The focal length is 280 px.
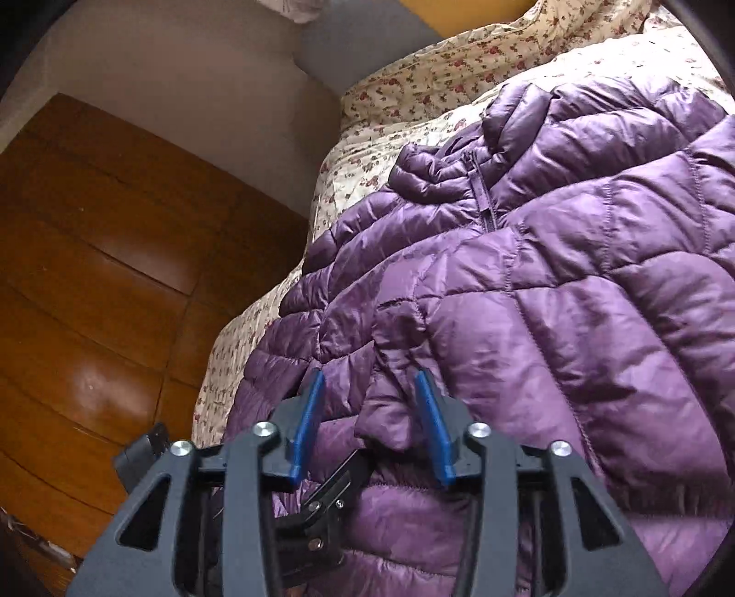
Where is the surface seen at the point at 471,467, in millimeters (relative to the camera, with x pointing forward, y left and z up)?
(66, -29, -44)

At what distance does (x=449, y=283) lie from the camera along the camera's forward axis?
15.4 cm

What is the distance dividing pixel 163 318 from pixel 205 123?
966 millimetres

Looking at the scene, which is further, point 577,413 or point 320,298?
point 320,298

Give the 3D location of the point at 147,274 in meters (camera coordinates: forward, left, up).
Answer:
(0.967, 0.961, 0.152)

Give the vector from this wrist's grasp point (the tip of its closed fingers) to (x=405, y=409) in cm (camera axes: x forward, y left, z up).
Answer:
(1.8, -2.1, -1.9)

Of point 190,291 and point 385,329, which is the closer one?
point 385,329

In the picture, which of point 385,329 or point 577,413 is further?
point 385,329

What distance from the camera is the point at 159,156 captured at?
1013 millimetres

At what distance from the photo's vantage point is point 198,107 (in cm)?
91.0

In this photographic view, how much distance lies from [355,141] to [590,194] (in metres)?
0.669

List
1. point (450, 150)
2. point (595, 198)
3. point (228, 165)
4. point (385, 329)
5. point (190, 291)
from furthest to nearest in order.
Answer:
1. point (228, 165)
2. point (190, 291)
3. point (450, 150)
4. point (385, 329)
5. point (595, 198)

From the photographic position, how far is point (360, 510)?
146 millimetres

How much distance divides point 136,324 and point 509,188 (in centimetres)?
128.4

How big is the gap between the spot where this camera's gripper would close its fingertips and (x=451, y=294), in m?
0.067

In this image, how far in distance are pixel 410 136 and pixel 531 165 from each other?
44.6cm

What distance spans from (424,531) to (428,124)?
0.617 meters

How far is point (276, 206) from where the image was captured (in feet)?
5.092

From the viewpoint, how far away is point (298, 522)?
0.114 meters

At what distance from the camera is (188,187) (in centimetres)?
116.8

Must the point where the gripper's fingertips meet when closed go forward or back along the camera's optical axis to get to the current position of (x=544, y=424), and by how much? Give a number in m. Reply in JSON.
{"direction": "back", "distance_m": 0.040}

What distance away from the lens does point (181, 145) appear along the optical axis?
1.087 m

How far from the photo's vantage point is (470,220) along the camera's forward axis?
0.184m

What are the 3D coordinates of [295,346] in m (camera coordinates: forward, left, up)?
(0.280, 0.071, -0.038)

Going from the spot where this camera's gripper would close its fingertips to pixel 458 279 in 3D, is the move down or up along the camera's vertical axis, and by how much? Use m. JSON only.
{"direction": "up", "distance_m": 0.053}

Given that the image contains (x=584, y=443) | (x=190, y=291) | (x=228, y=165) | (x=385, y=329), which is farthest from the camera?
(x=228, y=165)

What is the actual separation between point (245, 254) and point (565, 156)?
57.95 inches
